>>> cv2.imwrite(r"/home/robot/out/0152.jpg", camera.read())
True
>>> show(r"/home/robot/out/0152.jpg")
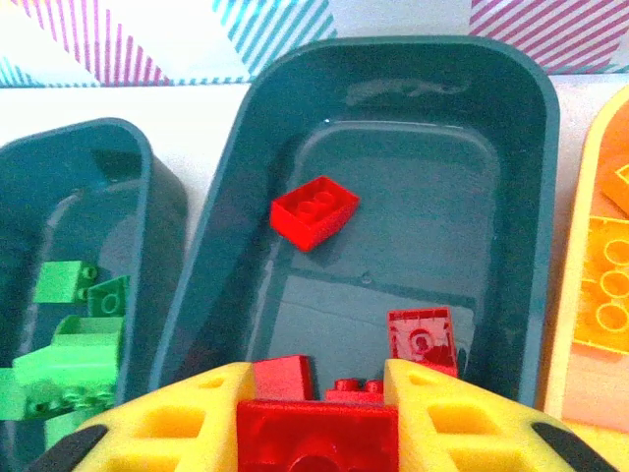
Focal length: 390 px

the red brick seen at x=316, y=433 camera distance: 0.070 m
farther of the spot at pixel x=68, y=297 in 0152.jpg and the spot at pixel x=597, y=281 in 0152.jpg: the spot at pixel x=68, y=297 in 0152.jpg
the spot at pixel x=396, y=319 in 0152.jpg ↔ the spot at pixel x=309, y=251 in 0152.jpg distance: 0.076 m
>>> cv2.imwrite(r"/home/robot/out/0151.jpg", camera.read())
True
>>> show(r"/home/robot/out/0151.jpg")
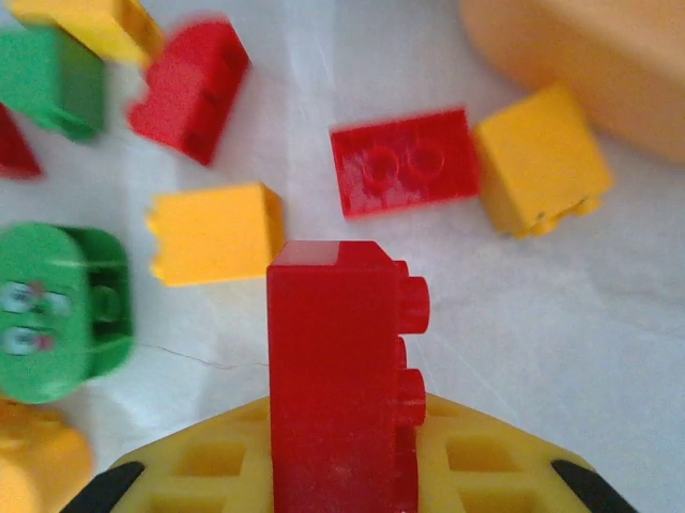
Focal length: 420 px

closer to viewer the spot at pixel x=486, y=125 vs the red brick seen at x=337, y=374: the red brick seen at x=337, y=374
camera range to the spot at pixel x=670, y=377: 0.164 m
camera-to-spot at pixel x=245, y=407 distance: 0.082 m
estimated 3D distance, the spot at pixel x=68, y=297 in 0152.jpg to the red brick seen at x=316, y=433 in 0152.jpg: 0.273 m
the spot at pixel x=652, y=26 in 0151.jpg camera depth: 0.099 m
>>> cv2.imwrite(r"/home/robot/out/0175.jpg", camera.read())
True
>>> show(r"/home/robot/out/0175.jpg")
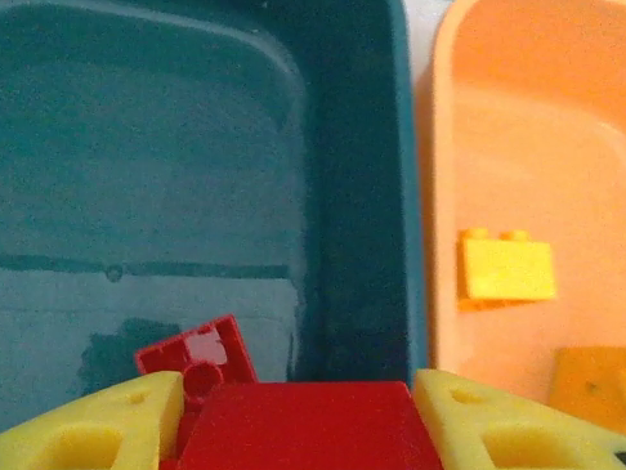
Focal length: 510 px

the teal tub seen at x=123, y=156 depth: 0.182 m
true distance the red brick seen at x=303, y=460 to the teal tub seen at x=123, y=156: 0.148 m
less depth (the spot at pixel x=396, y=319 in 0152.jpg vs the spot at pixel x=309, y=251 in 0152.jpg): the spot at pixel x=396, y=319 in 0152.jpg
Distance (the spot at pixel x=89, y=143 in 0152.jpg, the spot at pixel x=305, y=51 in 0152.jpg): 0.168 m
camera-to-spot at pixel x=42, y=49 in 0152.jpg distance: 0.362 m
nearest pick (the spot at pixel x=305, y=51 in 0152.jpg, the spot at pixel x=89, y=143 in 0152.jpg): the spot at pixel x=305, y=51 in 0152.jpg
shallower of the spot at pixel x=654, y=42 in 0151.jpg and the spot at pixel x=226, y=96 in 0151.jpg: the spot at pixel x=654, y=42 in 0151.jpg
